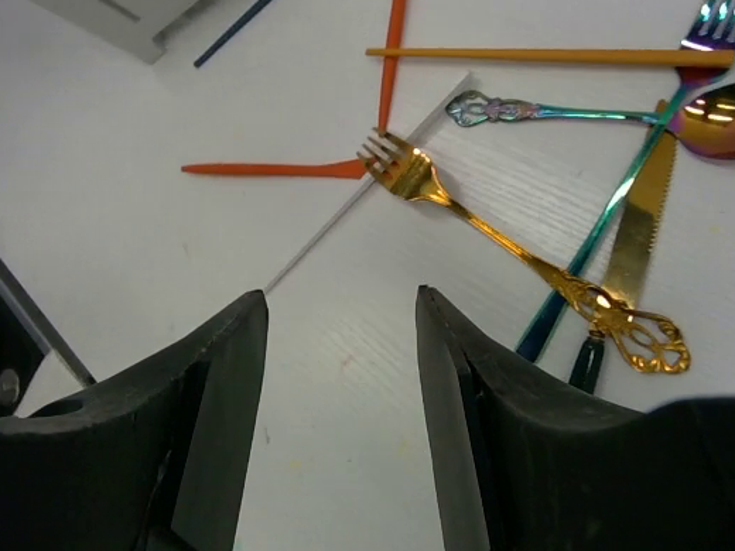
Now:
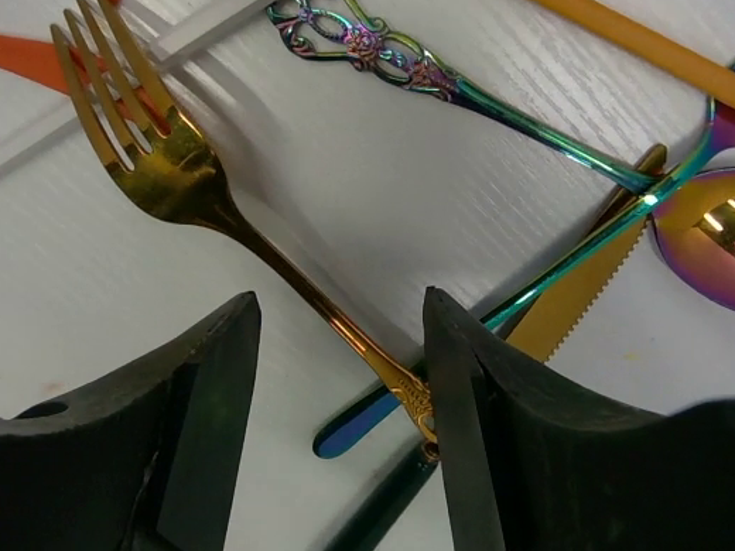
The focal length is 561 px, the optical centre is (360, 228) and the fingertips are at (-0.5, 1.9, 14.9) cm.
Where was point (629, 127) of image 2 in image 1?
[642, 99]
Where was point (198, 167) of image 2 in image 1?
[420, 167]
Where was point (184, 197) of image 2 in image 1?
[414, 184]
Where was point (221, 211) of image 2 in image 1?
[433, 190]
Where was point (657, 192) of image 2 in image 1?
[664, 116]
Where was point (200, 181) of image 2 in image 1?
[421, 174]
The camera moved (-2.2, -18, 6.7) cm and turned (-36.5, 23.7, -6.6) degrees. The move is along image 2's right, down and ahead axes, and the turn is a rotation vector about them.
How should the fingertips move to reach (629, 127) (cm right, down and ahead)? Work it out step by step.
Match in image 1: (642, 99)
Lens distortion: small
Corrected for the turn = (642, 99) rotated by (36.5, -23.7, 6.6) degrees = (480, -326)
Shift in y = -326 - 127 = -453 px
Pixels from centre = -326 - 228 = -554 px
Depth = (focal length × move down - pixels from centre × move ahead) / shift = (561 × (-18) - (-554) × 6.7) / (-453) = (-10098 - (-3711.8)) / (-453) = -6386.2 / (-453) = 14.1 cm
Right of the camera = (x - centre x) × depth / focal length = (629 - 360) × 14.1 / 561 = 6.8 cm
Down from the camera = (y - centre y) × depth / focal length = (127 - 228) × 14.1 / 561 = -2.5 cm
Offset = (right, down, depth) - fingertips = (6.8, -2.5, 14.1) - (-0.5, 1.9, 14.9) = (7.3, -4.4, -0.8) cm
Is that point where the fingertips would close? no
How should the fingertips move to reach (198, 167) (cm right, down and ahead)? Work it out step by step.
Match in image 1: (420, 167)
Lens distortion: small
Corrected for the turn = (420, 167) rotated by (36.5, -23.7, 6.6) degrees = (189, -317)
Shift in y = -317 - 167 = -484 px
Pixels from centre = -317 - 228 = -545 px
Depth = (focal length × move down - pixels from centre × move ahead) / shift = (561 × (-18) - (-545) × 6.7) / (-484) = (-10098 - (-3651.5)) / (-484) = -6446.5 / (-484) = 13.3 cm
Right of the camera = (x - centre x) × depth / focal length = (198 - 360) × 13.3 / 561 = -3.8 cm
Down from the camera = (y - centre y) × depth / focal length = (167 - 228) × 13.3 / 561 = -1.4 cm
Offset = (right, down, depth) - fingertips = (-3.8, -1.4, 13.3) - (-0.5, 1.9, 14.9) = (-3.3, -3.3, -1.6) cm
Is that point where the fingertips would close? no
